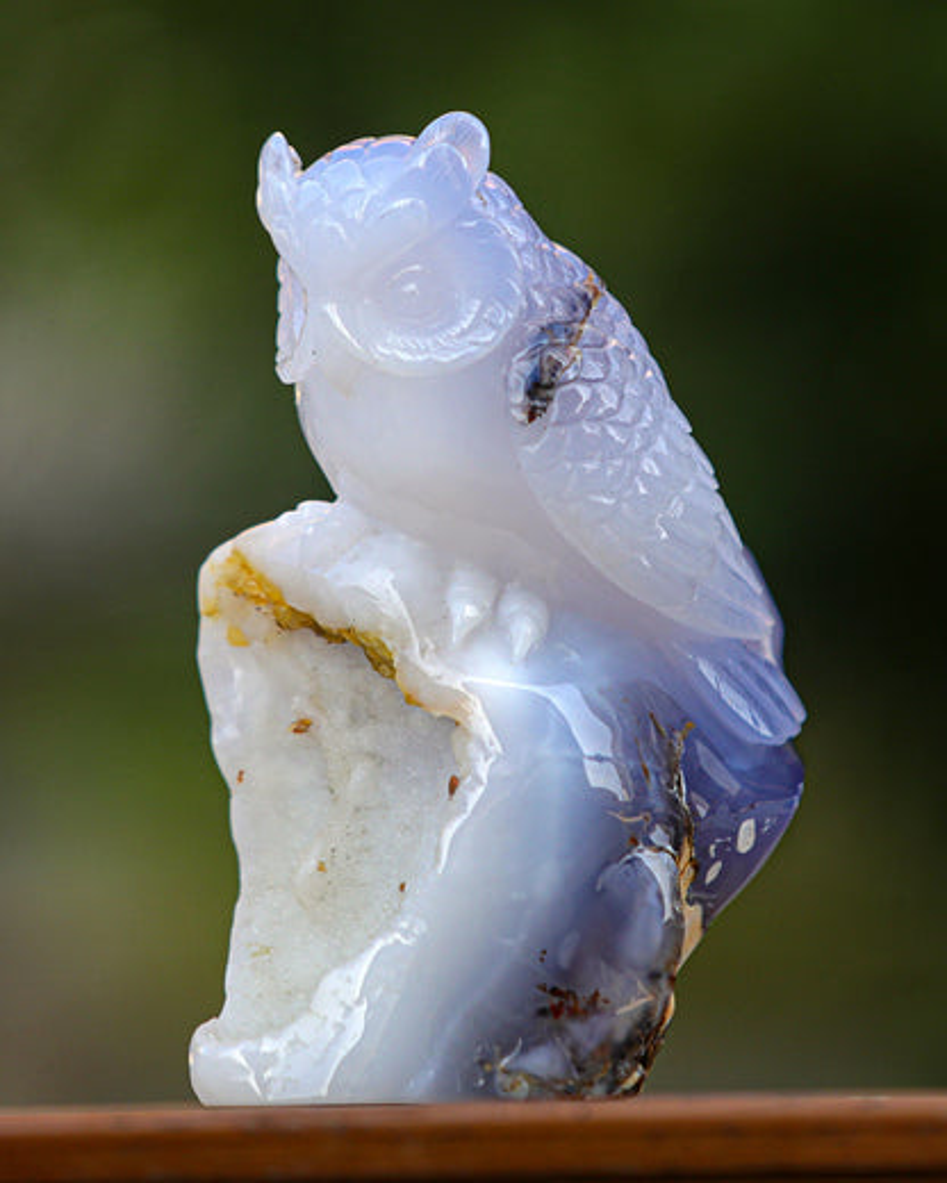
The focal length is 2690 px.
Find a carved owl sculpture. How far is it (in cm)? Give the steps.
Pixel: (545, 565)
Endpoints: (442, 121), (552, 1090)
Apparent span = √((552 − 442)² + (1090 − 121)²) = 975 px
Actual span ≈ 10.0 cm
Distance from the camera = focal length × actual span ÷ apparent span = 2690 × 10.0 ÷ 975 = 27.6 cm
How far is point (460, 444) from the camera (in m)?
0.277
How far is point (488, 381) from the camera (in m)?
0.276
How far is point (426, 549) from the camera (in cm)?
28.2
